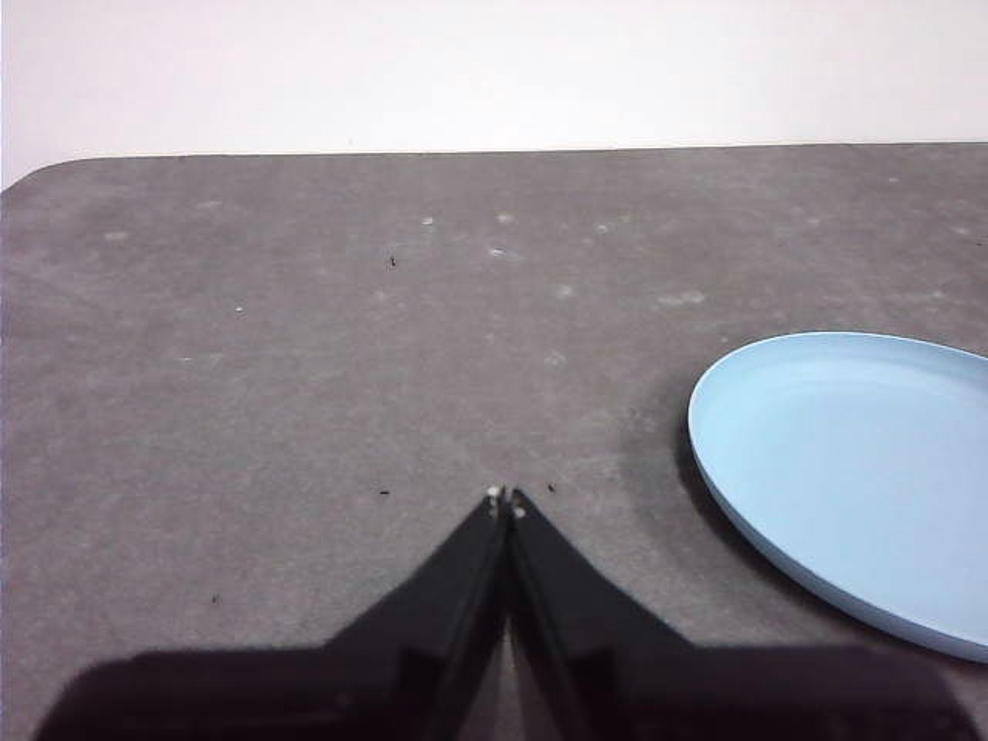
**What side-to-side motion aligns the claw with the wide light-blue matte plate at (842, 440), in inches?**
My estimate is 6.2in to the right.

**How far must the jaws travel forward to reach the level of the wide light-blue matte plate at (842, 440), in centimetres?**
Close to 18.5cm.

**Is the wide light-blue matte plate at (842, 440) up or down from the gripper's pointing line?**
It's down in the gripper's frame.

